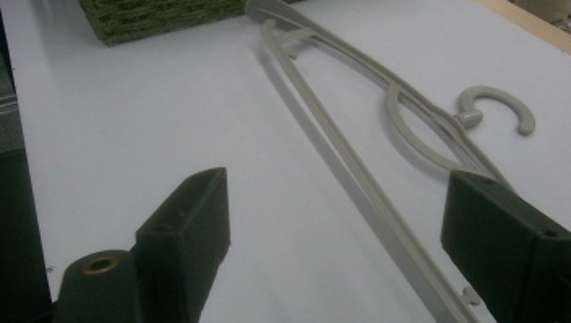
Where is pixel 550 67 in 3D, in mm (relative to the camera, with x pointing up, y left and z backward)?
(97, -273, -347)

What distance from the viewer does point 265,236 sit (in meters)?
0.214

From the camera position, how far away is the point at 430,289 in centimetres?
19.4

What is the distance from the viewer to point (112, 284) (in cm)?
6.3

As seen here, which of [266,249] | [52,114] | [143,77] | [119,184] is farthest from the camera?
[143,77]

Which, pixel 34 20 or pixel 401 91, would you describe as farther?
pixel 34 20

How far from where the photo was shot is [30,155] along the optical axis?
0.807ft

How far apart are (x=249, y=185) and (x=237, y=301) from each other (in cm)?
7.6

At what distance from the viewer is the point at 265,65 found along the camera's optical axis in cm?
32.5

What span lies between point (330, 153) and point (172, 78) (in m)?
0.151

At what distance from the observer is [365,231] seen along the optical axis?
0.218 metres

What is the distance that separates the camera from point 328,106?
0.959ft

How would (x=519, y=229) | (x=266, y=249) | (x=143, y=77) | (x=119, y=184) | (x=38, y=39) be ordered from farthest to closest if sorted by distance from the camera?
(x=38, y=39) → (x=143, y=77) → (x=119, y=184) → (x=266, y=249) → (x=519, y=229)

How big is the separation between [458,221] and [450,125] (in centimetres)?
20.4

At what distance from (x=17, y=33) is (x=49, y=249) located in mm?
241

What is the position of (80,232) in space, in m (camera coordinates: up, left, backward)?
(-0.042, 0.120, -0.211)

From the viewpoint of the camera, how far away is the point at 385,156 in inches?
10.18

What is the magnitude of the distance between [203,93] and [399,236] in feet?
0.623

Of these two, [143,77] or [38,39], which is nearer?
[143,77]

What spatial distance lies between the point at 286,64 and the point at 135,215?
0.548 feet

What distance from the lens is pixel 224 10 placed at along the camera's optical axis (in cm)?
36.6

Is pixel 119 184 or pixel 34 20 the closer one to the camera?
pixel 119 184

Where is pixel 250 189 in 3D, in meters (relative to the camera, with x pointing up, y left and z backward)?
(-0.018, 0.023, -0.236)
